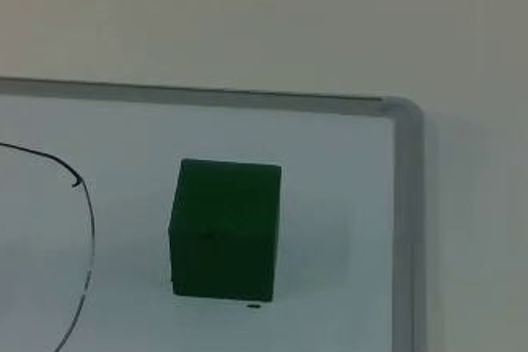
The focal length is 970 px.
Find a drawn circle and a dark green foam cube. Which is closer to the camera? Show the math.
Drawn circle: at (48, 204), depth ≈ 53.7 cm
Dark green foam cube: at (223, 232), depth ≈ 45.3 cm
Compare the depths: 45.3 < 53.7
Answer: dark green foam cube
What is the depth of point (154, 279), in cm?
49.9
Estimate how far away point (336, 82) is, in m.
0.612
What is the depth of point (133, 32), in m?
0.649
